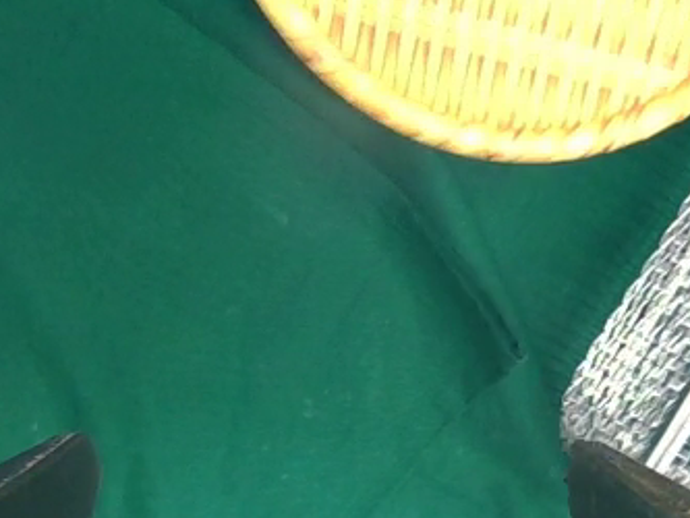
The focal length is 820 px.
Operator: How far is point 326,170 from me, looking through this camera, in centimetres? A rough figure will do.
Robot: Approximately 24 centimetres
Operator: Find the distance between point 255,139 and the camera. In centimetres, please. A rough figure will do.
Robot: Approximately 24 centimetres
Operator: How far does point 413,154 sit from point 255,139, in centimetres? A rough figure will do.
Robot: Approximately 5 centimetres
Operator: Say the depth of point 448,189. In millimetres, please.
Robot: Approximately 246 millimetres
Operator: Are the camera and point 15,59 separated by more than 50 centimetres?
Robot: No
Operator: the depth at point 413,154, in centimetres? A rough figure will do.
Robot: Approximately 24 centimetres
